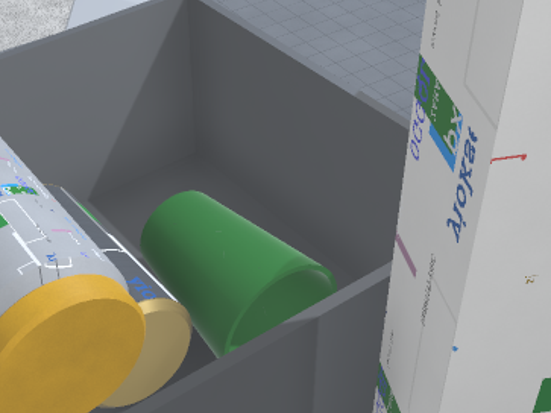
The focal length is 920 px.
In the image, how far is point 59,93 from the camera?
53.7 centimetres

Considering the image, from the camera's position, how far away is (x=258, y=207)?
23.14 inches

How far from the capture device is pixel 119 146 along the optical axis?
23.10 inches

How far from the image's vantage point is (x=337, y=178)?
0.51 m
